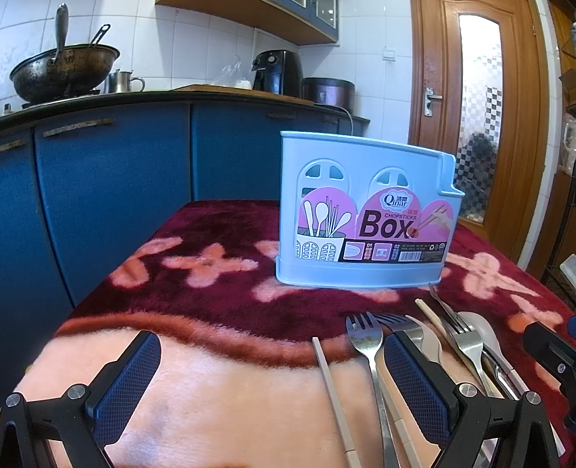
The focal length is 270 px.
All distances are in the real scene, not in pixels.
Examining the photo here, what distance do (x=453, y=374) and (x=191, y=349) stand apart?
0.18 meters

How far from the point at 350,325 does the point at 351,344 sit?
0.02 meters

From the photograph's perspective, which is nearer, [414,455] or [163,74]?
[414,455]

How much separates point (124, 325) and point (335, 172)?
20.4cm

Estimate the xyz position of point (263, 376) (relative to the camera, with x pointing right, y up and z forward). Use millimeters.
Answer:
(-14, -84, 142)

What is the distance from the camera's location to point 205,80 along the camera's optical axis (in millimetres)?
1106

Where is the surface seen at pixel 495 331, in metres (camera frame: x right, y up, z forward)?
(0.188, -0.081, 0.176)

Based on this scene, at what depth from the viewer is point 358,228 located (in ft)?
0.77

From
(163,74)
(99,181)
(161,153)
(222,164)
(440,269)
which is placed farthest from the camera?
(163,74)

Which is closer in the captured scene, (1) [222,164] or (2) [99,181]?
(2) [99,181]

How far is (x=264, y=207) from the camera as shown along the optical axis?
473mm

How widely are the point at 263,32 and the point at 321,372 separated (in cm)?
172.8

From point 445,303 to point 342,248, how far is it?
0.12 m

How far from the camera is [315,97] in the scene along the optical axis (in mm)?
1367

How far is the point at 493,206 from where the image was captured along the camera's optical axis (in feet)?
4.01

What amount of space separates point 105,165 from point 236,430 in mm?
545

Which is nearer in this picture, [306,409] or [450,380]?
[450,380]

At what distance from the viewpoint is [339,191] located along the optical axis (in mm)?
222

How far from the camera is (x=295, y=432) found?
10.8cm

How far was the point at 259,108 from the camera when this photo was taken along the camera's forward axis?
0.78 meters

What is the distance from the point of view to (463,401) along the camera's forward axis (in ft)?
0.18

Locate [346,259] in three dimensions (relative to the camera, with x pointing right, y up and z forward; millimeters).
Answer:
(54, -23, 246)

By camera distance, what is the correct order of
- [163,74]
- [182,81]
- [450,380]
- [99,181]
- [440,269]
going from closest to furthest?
[450,380], [440,269], [99,181], [163,74], [182,81]
